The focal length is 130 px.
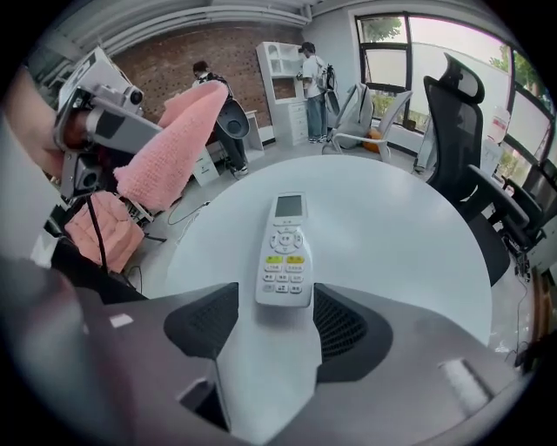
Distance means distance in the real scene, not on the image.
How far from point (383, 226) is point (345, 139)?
0.812m

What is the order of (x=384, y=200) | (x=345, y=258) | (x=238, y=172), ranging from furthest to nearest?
(x=238, y=172) > (x=384, y=200) > (x=345, y=258)

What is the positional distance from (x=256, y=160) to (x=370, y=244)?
2.243 metres

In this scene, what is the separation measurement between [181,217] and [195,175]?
0.682 metres

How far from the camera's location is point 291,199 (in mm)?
182

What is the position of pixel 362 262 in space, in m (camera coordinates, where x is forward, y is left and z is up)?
(0.124, -0.091, -0.046)

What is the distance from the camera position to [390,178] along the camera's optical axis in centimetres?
20.0

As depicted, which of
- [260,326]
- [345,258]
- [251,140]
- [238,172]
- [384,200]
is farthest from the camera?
[251,140]

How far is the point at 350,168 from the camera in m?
0.237

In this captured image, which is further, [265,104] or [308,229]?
[265,104]

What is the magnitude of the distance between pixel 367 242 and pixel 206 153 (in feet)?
6.914

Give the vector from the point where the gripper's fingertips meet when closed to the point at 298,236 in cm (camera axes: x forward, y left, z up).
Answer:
(3.4, -2.9, 3.5)

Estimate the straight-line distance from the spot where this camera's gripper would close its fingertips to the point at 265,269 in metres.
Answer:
0.017

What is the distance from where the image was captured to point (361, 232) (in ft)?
0.482

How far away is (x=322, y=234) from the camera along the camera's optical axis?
6.16 inches

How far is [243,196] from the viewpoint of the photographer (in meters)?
0.238

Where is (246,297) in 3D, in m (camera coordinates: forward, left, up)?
(0.125, 0.033, -0.081)

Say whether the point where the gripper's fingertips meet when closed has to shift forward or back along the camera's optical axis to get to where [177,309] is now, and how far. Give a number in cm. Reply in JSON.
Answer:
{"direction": "back", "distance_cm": 6.1}

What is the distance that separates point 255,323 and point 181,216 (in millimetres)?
1804

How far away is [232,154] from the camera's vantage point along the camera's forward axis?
4.965ft

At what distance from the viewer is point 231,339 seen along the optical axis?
0.099 meters

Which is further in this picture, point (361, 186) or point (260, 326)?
point (361, 186)

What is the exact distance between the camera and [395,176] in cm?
20.1

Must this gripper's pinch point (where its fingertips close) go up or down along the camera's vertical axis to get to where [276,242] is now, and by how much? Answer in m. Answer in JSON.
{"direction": "up", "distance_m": 0.029}

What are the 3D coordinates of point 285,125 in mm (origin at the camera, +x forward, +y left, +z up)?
(2104, -131, 1751)

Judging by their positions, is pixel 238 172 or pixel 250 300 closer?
pixel 250 300

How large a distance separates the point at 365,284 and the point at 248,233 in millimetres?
154
